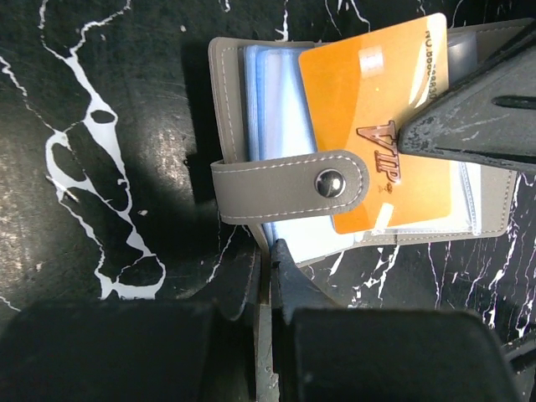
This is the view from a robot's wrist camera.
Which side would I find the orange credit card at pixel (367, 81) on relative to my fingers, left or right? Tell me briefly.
Confirmed: right.
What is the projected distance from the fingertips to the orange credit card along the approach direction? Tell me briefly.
3.8 centimetres forward.
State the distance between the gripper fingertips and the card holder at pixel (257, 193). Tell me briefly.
4.6 centimetres from the fingertips.
